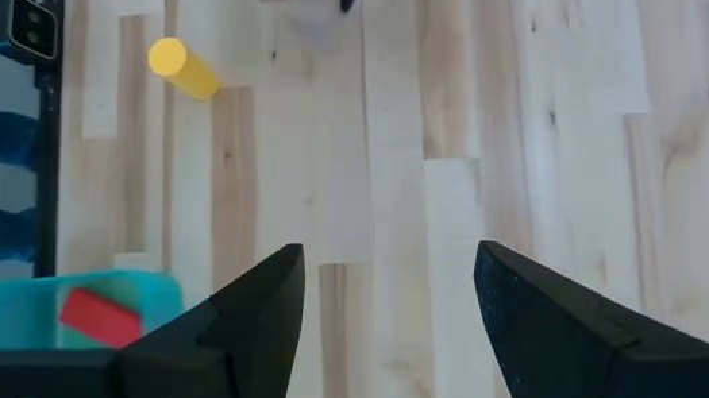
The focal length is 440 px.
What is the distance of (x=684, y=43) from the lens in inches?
13.44

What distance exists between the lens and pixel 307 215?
1.171 ft

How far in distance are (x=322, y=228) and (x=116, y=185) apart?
0.185 metres

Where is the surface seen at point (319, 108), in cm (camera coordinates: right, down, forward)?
(-2.9, -7.6, 36.4)

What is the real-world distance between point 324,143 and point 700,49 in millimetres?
303

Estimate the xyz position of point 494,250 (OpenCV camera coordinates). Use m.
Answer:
(0.032, 0.012, 0.101)

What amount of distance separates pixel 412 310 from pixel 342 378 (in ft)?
0.250

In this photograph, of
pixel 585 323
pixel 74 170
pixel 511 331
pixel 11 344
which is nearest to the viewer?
pixel 585 323

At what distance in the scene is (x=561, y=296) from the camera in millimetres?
75

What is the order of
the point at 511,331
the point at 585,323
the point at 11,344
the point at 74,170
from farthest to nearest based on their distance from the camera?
1. the point at 74,170
2. the point at 11,344
3. the point at 511,331
4. the point at 585,323

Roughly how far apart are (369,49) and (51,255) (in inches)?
12.86

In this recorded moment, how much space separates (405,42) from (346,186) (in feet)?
0.428

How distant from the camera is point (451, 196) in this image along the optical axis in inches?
13.69

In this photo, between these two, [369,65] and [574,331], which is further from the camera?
[369,65]

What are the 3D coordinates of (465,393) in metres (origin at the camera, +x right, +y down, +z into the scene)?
(0.084, 0.147, 0.334)

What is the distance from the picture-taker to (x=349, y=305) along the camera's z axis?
0.348 metres

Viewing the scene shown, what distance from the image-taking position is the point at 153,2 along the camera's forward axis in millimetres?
385

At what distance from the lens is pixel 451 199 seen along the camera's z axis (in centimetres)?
34.8

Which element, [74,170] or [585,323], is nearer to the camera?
[585,323]

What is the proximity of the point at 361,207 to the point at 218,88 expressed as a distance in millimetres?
160

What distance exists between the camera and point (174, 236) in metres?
0.366

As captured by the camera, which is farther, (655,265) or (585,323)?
(655,265)

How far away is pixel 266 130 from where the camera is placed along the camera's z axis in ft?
1.201
